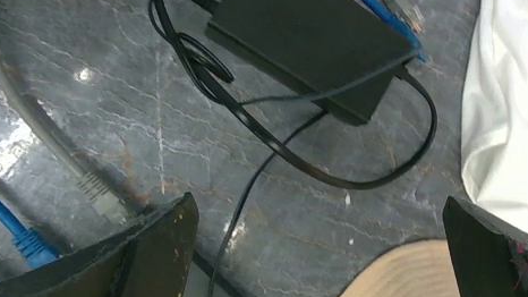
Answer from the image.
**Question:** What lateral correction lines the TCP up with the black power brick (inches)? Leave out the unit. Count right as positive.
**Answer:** -0.8

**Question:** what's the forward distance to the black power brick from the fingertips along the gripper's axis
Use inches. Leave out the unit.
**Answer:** 5.0

